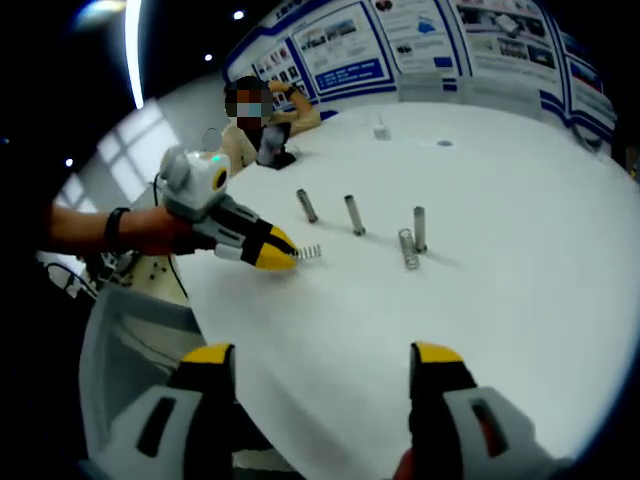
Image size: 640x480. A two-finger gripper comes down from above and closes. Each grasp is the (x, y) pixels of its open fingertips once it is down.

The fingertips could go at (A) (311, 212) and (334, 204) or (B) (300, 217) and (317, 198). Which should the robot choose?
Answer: B

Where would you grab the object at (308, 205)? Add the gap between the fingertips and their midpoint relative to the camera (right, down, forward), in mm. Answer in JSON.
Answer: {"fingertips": [[296, 211], [318, 202]], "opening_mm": 36, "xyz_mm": [-24, -62, 318]}

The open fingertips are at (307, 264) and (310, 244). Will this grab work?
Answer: Yes

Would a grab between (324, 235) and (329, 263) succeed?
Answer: No

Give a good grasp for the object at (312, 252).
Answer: [[309, 264], [310, 244]]

